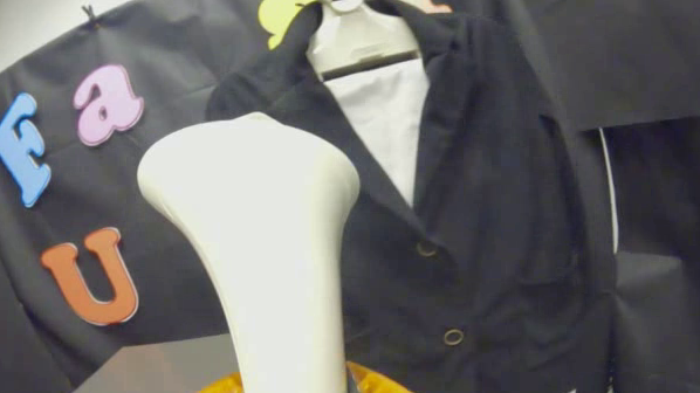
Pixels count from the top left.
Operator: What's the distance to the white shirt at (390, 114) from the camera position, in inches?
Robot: 16.8 in from the camera.
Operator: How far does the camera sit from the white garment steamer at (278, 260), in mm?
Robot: The depth is 120 mm.
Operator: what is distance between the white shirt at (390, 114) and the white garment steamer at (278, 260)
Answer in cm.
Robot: Estimated: 34.1 cm.
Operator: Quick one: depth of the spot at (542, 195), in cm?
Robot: 40.9 cm or so.
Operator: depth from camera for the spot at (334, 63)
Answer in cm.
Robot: The depth is 43.4 cm.
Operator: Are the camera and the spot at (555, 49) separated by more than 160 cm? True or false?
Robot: false
